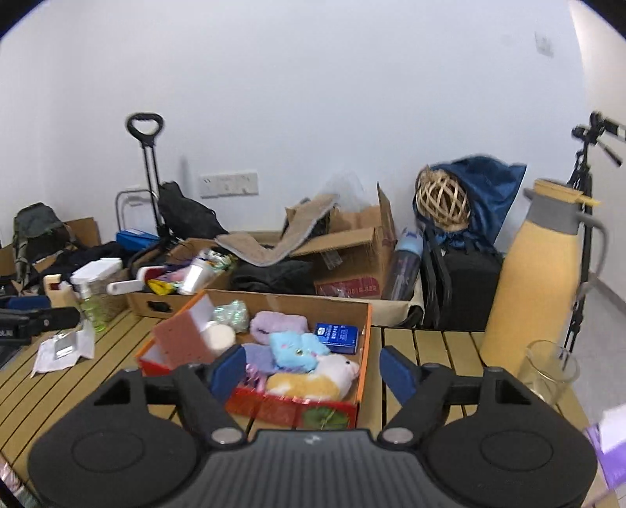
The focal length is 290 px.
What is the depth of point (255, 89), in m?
0.887
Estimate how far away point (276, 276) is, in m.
0.608
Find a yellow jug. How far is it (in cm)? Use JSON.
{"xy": [540, 276], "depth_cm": 31.3}
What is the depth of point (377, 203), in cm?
99.9
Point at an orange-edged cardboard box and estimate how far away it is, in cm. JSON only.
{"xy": [285, 411], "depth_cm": 33.2}
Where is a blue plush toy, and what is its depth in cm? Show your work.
Position in the image: (294, 351)
Endpoints: (272, 352), (329, 352)
Apparent size = 329 - 272 = 57 px
Physical size ≈ 8.7 cm
Distance = focal length * physical size / apparent size = 290 * 8.7 / 57 = 44.3 cm
